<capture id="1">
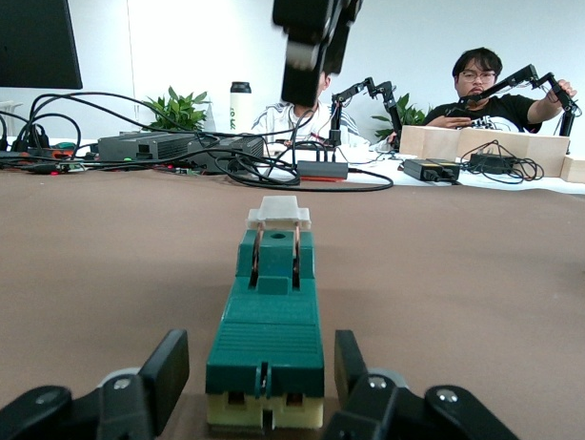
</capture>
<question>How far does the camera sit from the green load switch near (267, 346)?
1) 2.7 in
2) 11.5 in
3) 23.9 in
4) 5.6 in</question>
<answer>4</answer>
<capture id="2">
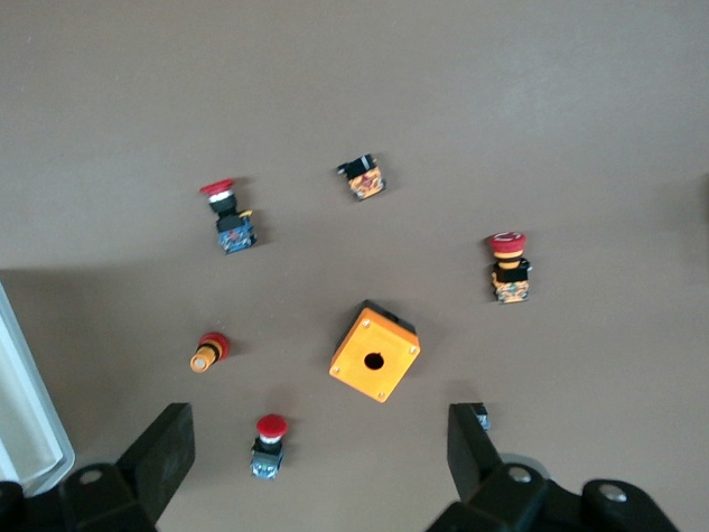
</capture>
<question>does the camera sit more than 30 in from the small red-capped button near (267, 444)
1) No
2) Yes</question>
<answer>1</answer>
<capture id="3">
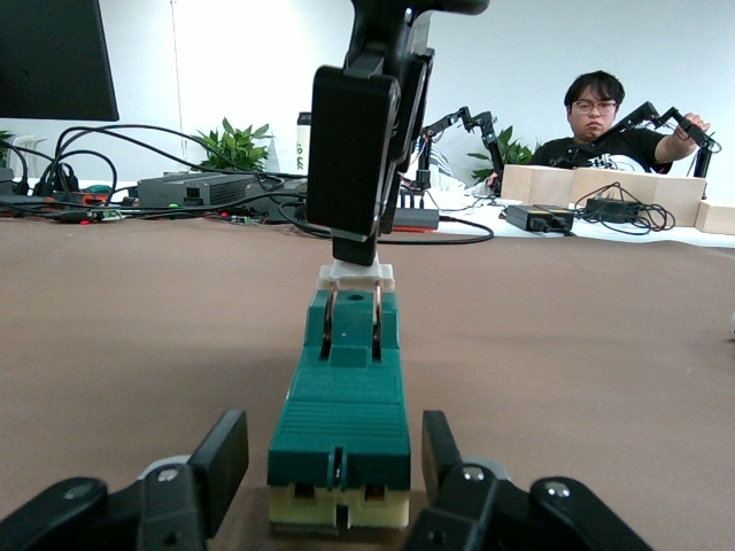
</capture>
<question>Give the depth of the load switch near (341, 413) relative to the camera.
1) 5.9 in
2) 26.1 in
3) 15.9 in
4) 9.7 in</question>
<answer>1</answer>
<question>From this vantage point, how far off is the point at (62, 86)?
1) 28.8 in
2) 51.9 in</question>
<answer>1</answer>
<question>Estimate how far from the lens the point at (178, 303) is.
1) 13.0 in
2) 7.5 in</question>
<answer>1</answer>
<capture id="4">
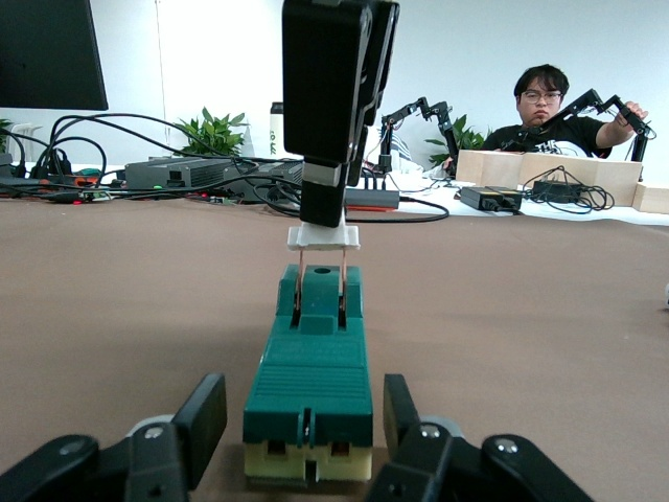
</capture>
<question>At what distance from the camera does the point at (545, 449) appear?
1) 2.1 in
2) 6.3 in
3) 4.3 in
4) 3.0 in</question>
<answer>2</answer>
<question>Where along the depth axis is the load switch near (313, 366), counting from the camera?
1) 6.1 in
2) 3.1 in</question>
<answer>1</answer>
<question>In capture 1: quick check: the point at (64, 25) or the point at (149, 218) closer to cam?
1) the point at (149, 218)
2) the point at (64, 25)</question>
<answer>1</answer>
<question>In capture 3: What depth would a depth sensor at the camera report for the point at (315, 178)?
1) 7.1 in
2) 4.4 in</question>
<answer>1</answer>
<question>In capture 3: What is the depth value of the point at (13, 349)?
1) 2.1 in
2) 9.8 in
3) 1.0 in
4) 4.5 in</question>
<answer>2</answer>
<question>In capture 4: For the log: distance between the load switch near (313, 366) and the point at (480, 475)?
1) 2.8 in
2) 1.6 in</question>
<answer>1</answer>
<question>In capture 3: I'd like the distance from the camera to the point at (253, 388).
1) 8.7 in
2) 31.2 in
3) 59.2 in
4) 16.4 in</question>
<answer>1</answer>
